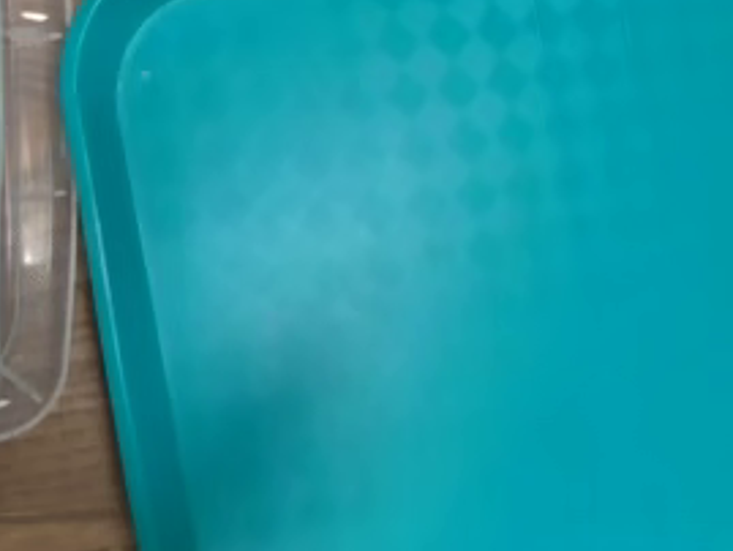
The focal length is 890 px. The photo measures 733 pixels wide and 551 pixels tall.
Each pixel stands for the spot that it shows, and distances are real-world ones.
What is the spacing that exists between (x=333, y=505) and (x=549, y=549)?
0.248 feet

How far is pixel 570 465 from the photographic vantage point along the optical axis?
29.8cm

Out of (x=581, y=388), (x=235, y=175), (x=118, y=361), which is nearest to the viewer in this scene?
(x=118, y=361)

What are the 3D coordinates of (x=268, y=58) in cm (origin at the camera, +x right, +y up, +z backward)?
(-3.1, 6.8, -27.8)

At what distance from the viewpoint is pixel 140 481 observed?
257 mm

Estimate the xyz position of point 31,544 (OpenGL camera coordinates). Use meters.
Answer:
(-0.099, -0.079, -0.259)

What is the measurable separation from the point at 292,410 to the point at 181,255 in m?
0.06

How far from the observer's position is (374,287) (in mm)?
284

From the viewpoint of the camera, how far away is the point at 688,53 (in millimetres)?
314

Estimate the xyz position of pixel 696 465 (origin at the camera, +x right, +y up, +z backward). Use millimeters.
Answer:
(115, -66, -310)

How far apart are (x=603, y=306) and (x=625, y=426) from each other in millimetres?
42

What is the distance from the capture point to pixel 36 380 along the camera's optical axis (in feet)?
0.85

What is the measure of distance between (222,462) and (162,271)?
0.06 meters

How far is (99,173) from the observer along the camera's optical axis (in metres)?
0.26

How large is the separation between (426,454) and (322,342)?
50mm

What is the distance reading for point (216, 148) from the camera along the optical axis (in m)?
0.27

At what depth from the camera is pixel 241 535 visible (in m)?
0.27

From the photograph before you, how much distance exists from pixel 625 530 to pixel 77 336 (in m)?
0.19

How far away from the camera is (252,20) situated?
0.28 m

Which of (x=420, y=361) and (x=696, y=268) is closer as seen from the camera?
(x=420, y=361)

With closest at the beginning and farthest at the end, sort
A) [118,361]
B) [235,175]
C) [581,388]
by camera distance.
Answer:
[118,361] < [235,175] < [581,388]

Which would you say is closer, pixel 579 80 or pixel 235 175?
pixel 235 175
